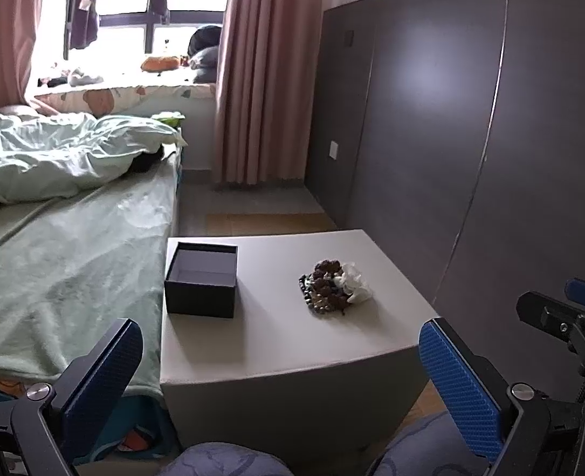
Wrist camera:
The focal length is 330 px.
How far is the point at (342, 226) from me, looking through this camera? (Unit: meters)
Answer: 1.682
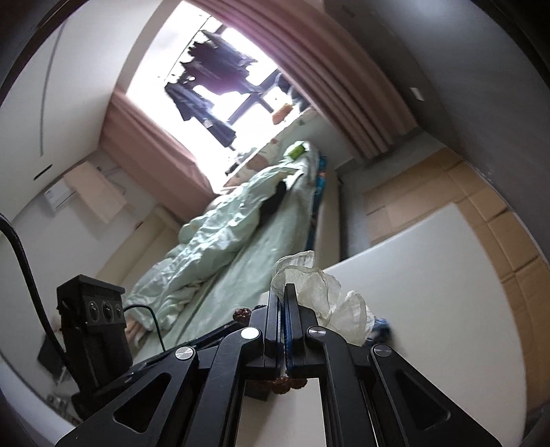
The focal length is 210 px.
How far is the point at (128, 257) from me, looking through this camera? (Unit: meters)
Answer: 1.944
